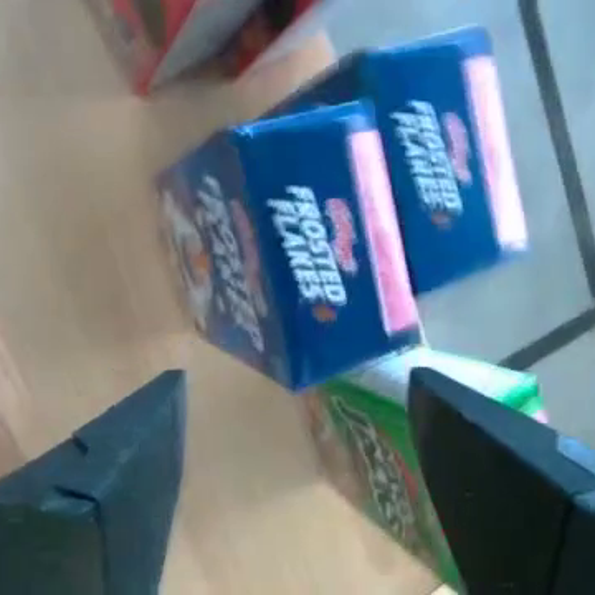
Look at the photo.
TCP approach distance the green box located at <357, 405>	8 cm
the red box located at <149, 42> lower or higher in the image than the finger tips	higher
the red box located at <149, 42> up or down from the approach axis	up
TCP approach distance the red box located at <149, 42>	14 cm
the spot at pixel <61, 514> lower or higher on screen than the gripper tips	lower
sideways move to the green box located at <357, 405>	3 cm right
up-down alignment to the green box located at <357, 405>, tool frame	5 cm down
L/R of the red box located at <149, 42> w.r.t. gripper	left
